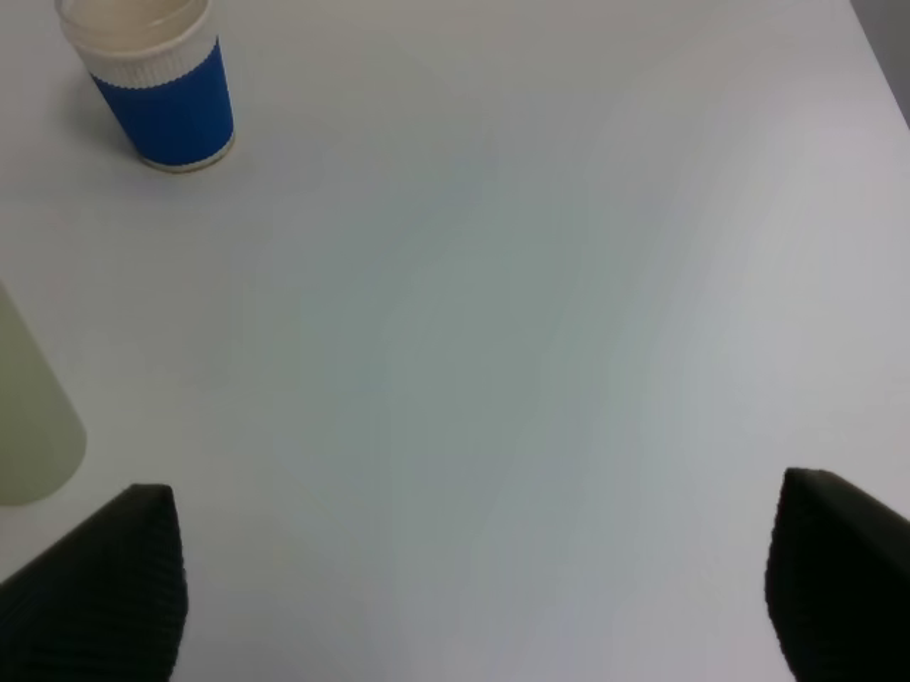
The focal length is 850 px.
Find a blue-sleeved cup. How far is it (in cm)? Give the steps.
Pixel: (150, 53)
Edge pixels: (100, 90), (223, 67)
Size in pixels = sqrt((223 - 100)^2 + (90 - 67)^2) = 125 px
Real size: about 6.3 cm
Distance = focal length * real size / size in pixels = 850 * 6.3 / 125 = 42.8 cm
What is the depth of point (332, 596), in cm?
34.4
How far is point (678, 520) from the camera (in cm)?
35.9
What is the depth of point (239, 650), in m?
0.33
